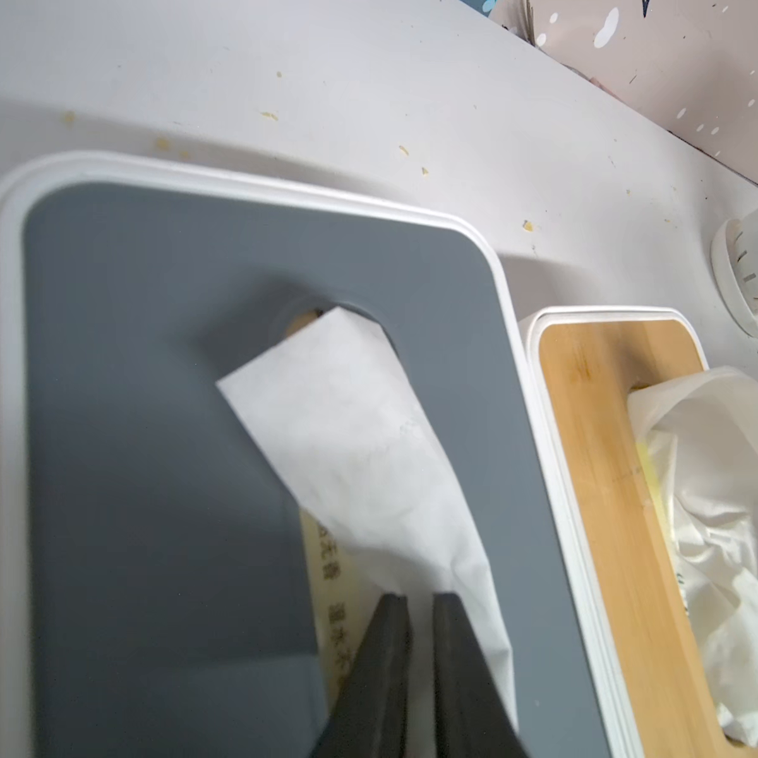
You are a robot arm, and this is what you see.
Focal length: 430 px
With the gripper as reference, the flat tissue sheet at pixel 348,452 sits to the left.
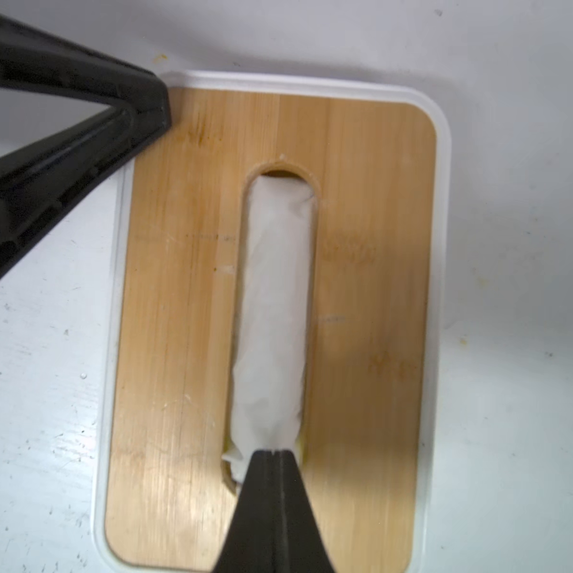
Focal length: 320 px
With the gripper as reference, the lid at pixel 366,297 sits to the right.
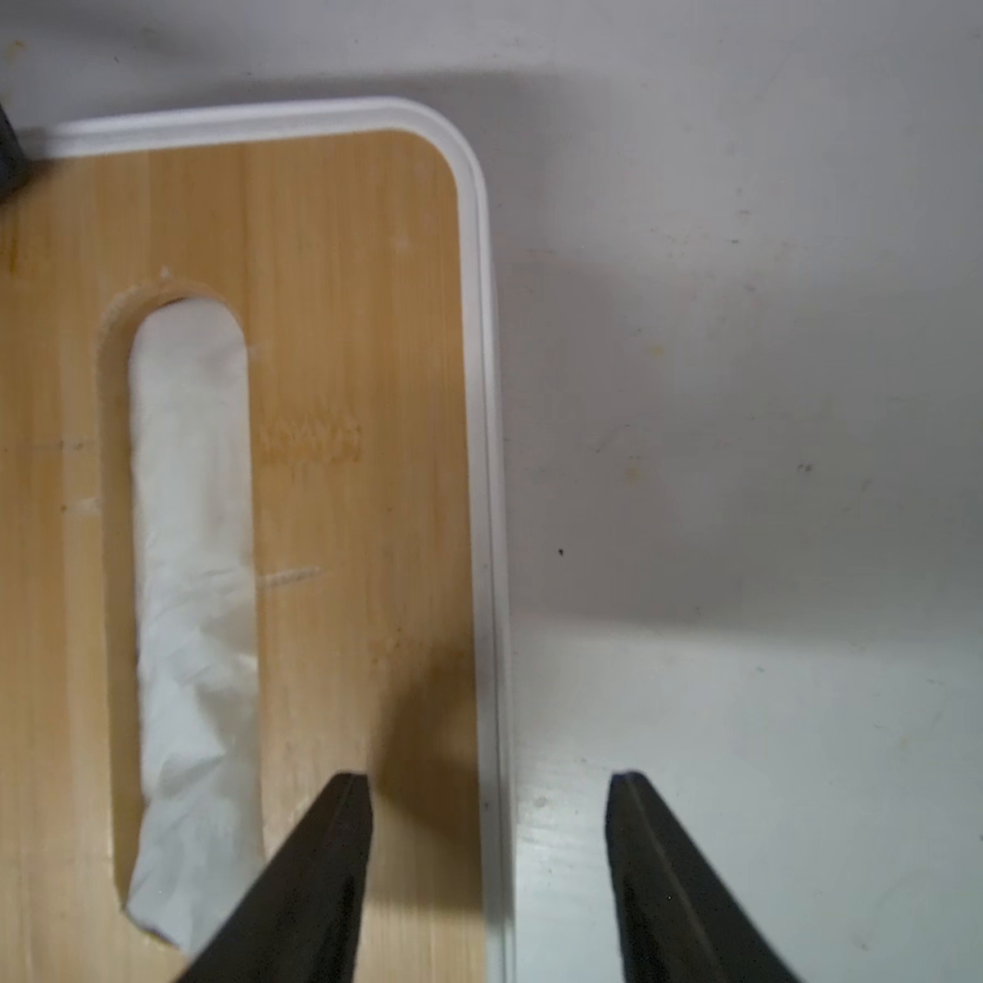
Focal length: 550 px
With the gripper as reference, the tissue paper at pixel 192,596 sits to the left.
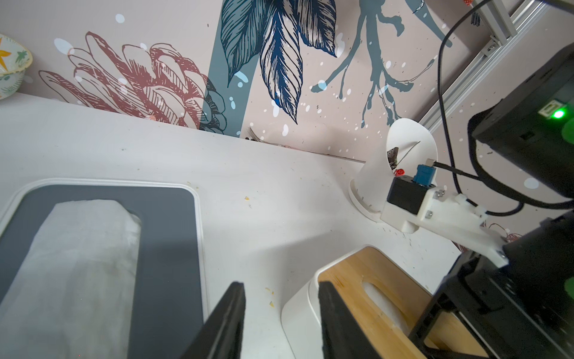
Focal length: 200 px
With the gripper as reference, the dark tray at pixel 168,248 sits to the left.
